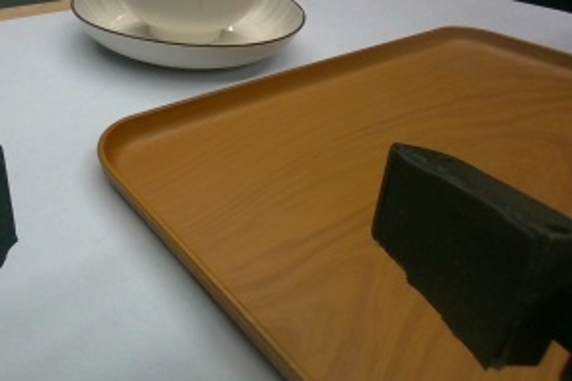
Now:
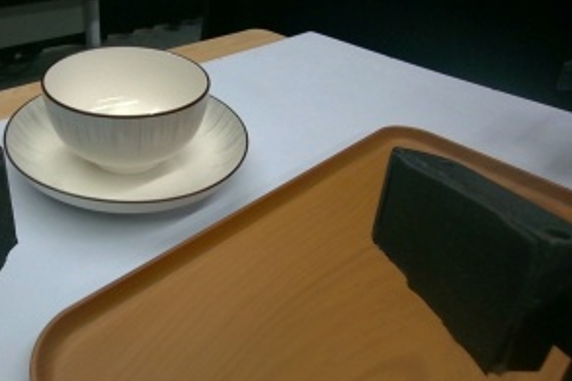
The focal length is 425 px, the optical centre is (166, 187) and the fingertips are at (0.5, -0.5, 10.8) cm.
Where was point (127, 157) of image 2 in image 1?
[191, 12]
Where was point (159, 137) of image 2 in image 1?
out of view
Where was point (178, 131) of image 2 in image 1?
out of view
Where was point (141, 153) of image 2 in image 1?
[204, 7]
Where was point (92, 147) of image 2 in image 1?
[157, 2]
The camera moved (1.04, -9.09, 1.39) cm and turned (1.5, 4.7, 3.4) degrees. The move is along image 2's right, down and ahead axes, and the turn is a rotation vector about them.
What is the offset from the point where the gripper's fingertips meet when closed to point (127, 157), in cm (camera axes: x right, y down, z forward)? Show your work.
In image 1: (191, 12)
Lens distortion: small
Corrected for the turn = (191, 12) rotated by (-1.5, -4.7, -3.4) degrees = (146, 25)
Parallax in y = 25 - 157 = -132 px
Pixels from centre = 25 - 187 = -162 px
Depth = (focal length · move down - pixels from centre · move ahead) / parallax = (425 · (-9.09) - (-162) · 1.39) / (-132) = (-3863.25 - (-225.18)) / (-132) = -3638.07 / (-132) = 27.6 cm
Right of the camera = (x - centre x) · depth / focal length = (127 - 166) · 27.6 / 425 = -2.5 cm
Down from the camera = (y - centre y) · depth / focal length = (157 - 187) · 27.6 / 425 = -1.9 cm
Offset = (right, down, depth) - fingertips = (-2.5, -1.9, 27.6) - (0.5, -0.5, 10.8) = (-3.0, -1.4, 16.8) cm
Is that point where the fingertips would close? no
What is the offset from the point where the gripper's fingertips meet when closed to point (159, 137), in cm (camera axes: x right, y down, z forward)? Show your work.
In image 1: out of view, so can't triangulate
Depth ≈ 26.6 cm
Right of the camera = (x - centre x) · depth / focal length = (159 - 166) · 26.6 / 425 = -0.4 cm
Down from the camera = (y - centre y) · depth / focal length = (137 - 187) · 26.6 / 425 = -3.1 cm
Offset = (right, down, depth) - fingertips = (-0.4, -3.1, 26.6) - (0.5, -0.5, 10.8) = (-0.9, -2.6, 15.8) cm
Is that point where the fingertips would close? no
